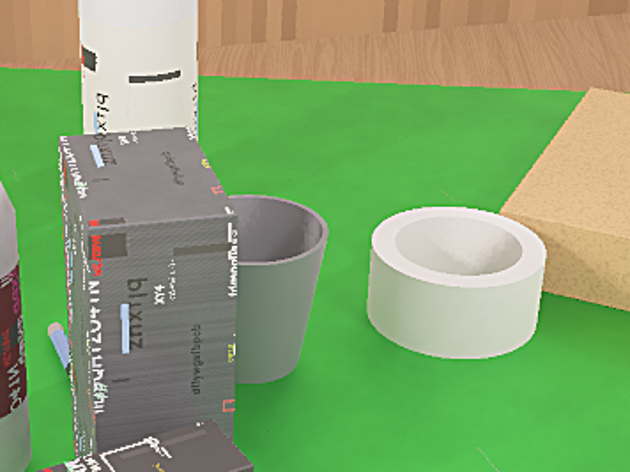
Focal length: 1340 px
What's the depth to point (521, 269)?

30.9 inches

How far is point (284, 336) from me, looking through this camera?

29.2 inches

What's the distance from my viewpoint to point (186, 460)?

21.6 inches

What's the range from the camera to point (119, 112)?

33.7 inches

Of point (126, 250) and point (158, 4), which lies nearer to the camera?

point (126, 250)

depth of point (2, 462)

25.8 inches

Estimate the distance that separates point (126, 250) and point (521, 269).

12.5 inches

